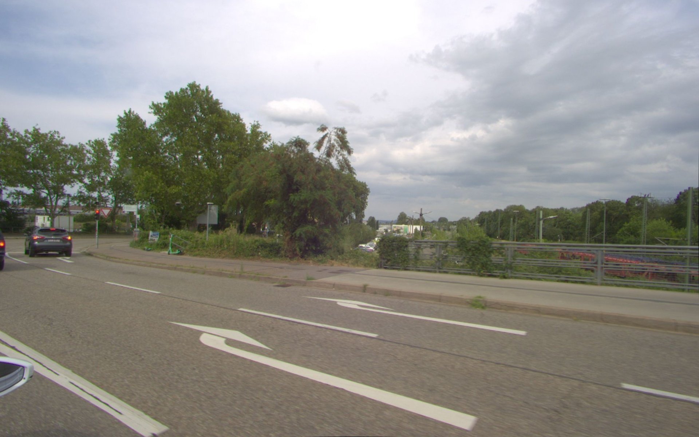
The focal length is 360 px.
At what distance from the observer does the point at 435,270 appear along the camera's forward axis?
11.8 metres

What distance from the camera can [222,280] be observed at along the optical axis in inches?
445

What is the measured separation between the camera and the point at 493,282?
9.96 m

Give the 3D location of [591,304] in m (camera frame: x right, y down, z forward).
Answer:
(4.89, 1.54, 7.23)

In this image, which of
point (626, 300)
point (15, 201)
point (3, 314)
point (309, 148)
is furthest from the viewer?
point (15, 201)

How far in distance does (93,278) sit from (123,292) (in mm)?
3610

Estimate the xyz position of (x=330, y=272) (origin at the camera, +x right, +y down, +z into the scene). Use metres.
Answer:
(-0.66, 1.54, 12.21)

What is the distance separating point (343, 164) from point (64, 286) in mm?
10991

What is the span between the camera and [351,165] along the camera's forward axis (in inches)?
664

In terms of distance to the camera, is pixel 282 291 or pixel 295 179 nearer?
pixel 282 291

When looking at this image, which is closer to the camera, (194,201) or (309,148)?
(309,148)

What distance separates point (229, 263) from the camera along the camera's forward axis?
50.5 feet

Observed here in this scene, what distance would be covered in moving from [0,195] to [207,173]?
28.9 m

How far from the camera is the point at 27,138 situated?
165 feet

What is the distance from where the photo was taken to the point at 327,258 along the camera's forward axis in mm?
15178

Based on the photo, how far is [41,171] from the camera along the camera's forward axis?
182ft

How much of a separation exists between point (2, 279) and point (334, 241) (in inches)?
427

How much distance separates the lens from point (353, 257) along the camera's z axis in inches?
590

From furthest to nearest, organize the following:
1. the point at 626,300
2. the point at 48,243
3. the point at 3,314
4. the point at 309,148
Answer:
1. the point at 48,243
2. the point at 309,148
3. the point at 626,300
4. the point at 3,314

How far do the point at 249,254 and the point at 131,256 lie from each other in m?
6.63

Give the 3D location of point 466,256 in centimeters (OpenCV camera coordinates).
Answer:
(366, 94, 1125)

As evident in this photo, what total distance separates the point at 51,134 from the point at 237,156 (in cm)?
2758

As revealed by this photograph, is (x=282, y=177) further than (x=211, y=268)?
Yes
